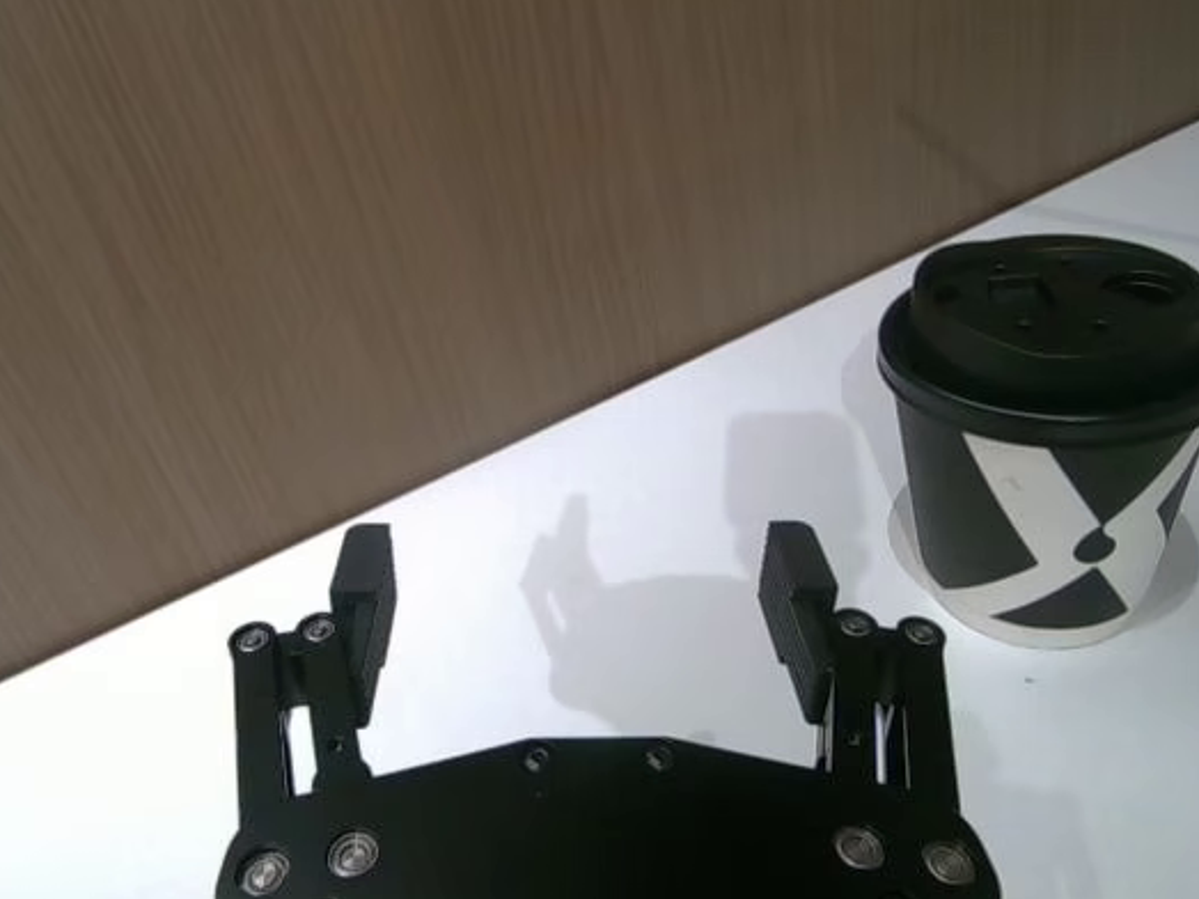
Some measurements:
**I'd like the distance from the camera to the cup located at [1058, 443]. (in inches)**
8.5 inches

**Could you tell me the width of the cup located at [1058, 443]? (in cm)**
8.8 centimeters

